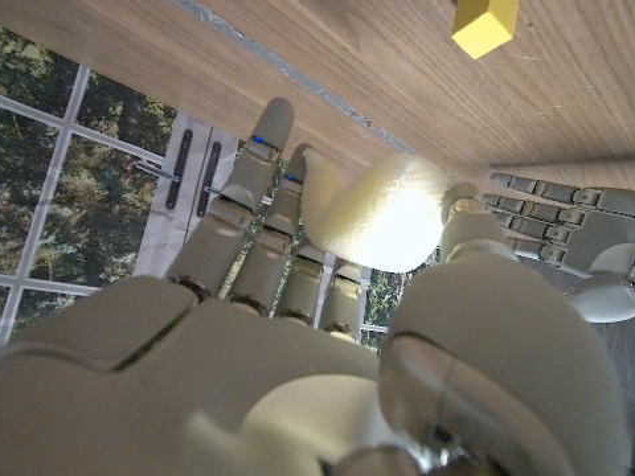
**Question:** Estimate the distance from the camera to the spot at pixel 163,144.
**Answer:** The depth is 48.1 centimeters.

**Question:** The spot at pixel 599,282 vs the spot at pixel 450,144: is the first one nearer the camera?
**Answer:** yes

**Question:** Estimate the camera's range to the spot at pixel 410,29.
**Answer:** Looks like 21.6 centimeters.

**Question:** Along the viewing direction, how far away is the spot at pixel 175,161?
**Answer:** Close to 49.0 centimeters.

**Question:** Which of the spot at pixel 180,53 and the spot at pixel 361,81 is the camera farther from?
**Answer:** I'd go with the spot at pixel 180,53.

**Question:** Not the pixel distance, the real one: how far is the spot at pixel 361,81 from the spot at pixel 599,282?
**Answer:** Looks like 29.1 centimeters.

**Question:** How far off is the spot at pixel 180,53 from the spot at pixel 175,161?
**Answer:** roughly 19.2 centimeters

